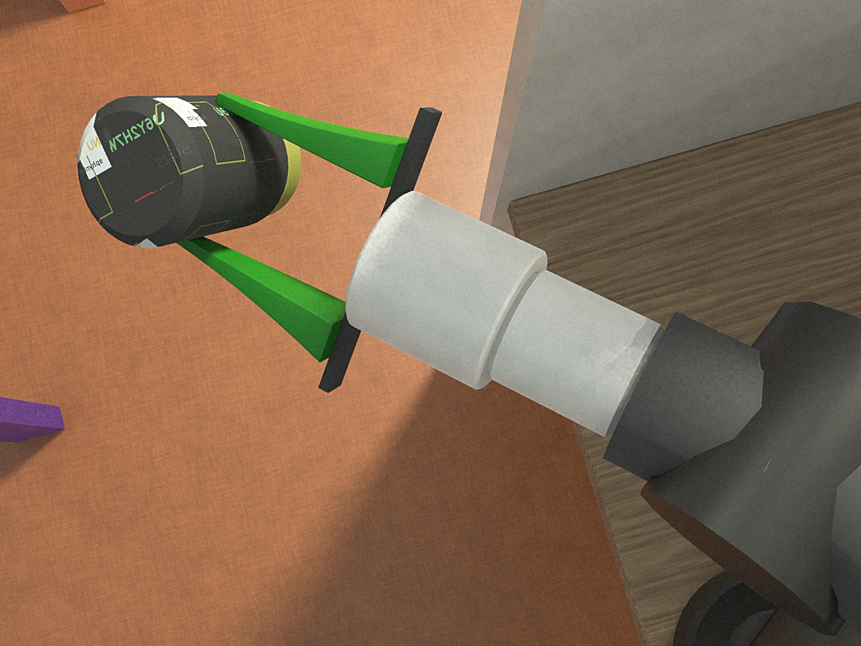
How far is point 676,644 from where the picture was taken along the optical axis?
634 mm

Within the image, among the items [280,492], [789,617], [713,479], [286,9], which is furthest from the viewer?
[286,9]

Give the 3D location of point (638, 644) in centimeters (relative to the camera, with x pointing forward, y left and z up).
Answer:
(142.1, -29.2, -45.1)

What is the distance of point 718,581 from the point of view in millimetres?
632

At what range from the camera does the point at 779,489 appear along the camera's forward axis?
1.162 ft

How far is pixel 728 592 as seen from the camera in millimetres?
616

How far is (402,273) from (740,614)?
0.35 meters

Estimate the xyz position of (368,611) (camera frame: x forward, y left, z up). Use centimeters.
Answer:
(142.8, 8.8, -40.7)

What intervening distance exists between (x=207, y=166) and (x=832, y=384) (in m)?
0.26

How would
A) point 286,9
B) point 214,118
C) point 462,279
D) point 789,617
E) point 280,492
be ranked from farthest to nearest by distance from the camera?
point 286,9
point 280,492
point 789,617
point 214,118
point 462,279

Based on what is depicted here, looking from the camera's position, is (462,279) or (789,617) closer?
(462,279)

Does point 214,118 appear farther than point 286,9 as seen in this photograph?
No

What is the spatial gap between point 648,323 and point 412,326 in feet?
0.31

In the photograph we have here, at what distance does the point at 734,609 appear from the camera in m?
0.61

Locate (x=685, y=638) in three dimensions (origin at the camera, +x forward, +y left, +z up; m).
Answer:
(0.617, -0.156, -0.192)

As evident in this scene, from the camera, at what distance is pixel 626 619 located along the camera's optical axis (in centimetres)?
142.6

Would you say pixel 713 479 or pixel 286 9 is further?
pixel 286 9

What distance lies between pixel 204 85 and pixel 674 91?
112.1cm

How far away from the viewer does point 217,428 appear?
146.4 centimetres

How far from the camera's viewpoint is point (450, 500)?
4.755ft

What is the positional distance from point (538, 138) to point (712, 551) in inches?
10.05

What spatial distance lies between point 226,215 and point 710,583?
390mm

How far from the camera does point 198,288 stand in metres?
1.49
